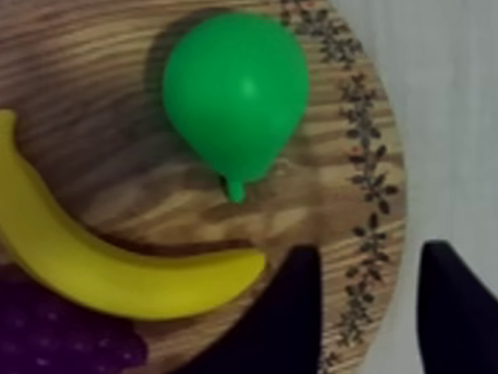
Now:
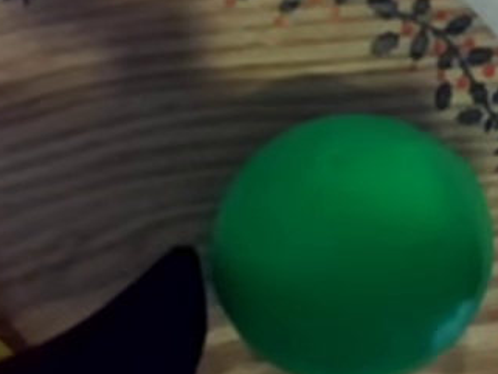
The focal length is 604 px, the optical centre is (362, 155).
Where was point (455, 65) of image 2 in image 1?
[290, 1]
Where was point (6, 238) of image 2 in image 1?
[42, 105]
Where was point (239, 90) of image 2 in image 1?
[175, 17]
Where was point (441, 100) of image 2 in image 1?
[284, 20]
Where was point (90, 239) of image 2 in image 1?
[92, 104]
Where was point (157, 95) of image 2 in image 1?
[132, 20]
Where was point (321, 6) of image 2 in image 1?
out of view
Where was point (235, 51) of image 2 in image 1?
out of view
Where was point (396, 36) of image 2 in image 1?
out of view
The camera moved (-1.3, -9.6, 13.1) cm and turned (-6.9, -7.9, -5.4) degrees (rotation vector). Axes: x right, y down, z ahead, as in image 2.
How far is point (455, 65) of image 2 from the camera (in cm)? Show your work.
Match in image 1: (290, 1)
Lens distortion: small
With the camera's turn undone = (290, 1) rotated by (6.9, 7.9, 5.4) degrees = (391, -81)
Parallax in y = -81 - 65 = -146 px
Pixels from centre = -81 - 155 = -236 px
Depth = (focal length · move down - pixels from centre · move ahead) / parallax = (604 · (-9.6) - (-236) · 13.1) / (-146) = (-5798.4 - (-3091.6)) / (-146) = -2706.8 / (-146) = 18.5 cm
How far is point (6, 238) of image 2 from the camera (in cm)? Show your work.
Match in image 1: (42, 105)
Lens distortion: too large to triangulate
Depth ≈ 15.4 cm
